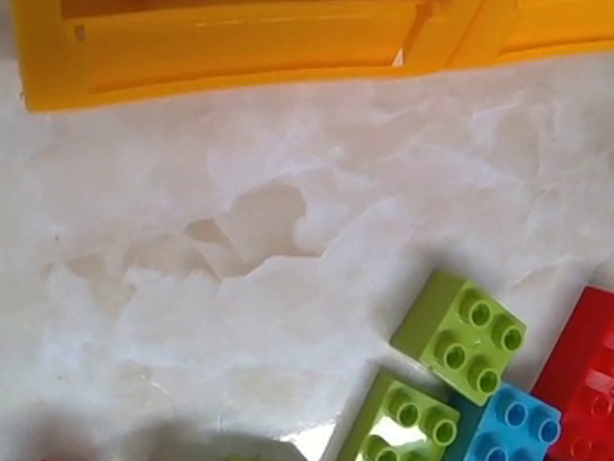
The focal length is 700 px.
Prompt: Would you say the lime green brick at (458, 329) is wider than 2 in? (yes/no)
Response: no

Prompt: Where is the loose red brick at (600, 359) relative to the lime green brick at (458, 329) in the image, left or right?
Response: right

